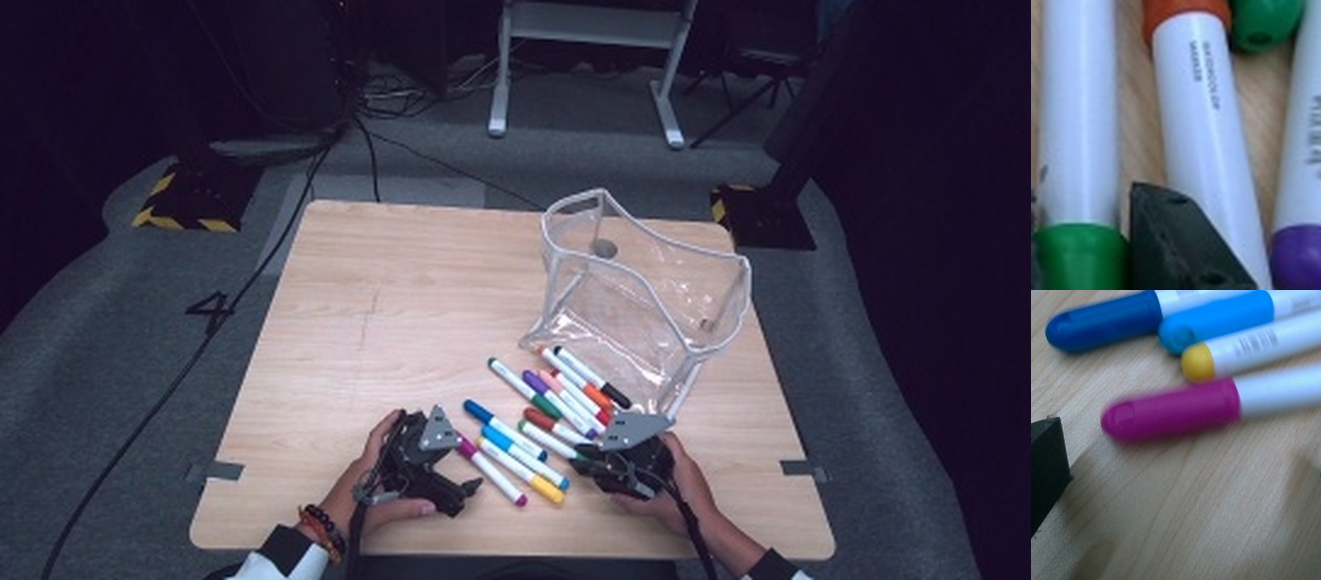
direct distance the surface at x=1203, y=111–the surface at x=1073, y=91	1.0 inches.
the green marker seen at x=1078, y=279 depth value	3.2 inches.
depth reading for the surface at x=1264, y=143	5.3 inches.
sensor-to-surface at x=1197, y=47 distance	5.0 inches.
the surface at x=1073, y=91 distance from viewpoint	4.4 inches.
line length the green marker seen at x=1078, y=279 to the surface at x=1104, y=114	1.3 inches.
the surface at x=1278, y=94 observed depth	5.6 inches.
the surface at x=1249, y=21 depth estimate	5.5 inches.
